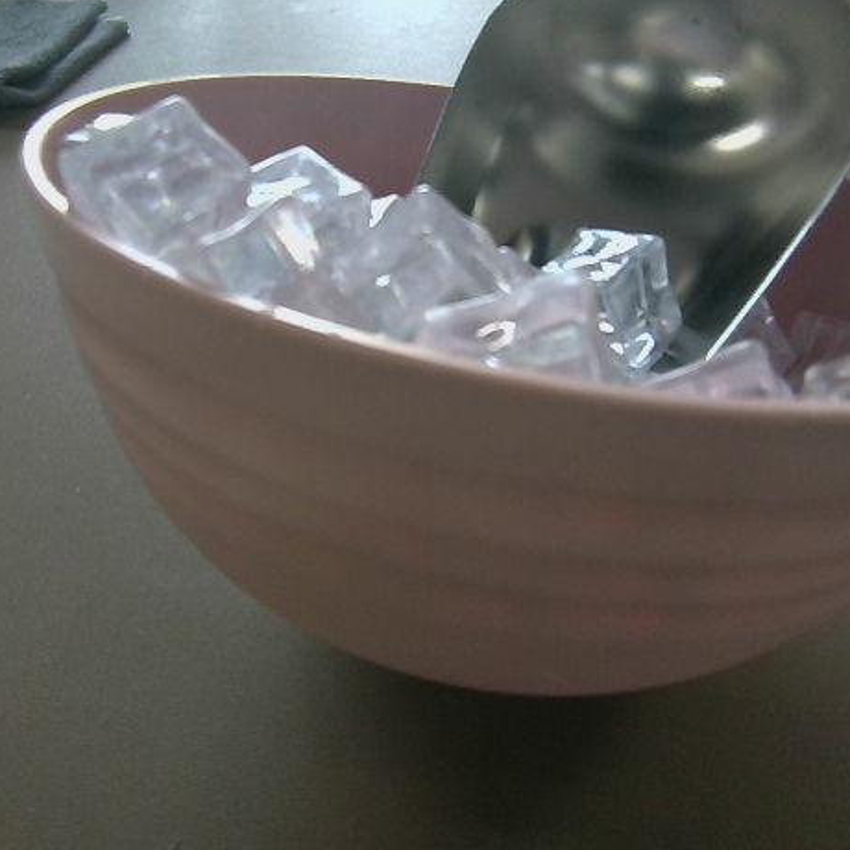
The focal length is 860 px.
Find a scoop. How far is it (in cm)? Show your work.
Pixel: (693, 102)
Edges: (504, 2), (818, 211)
Apparent size = √((818 - 504)² + (211 - 2)²) = 377 px
True size ≈ 9.7 cm
Distance from the camera = focal length · true size / apparent size = 860 · 9.7 / 377 = 22.1 cm
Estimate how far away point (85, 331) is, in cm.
13.3
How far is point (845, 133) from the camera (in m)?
0.19
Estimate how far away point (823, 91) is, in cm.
19.9
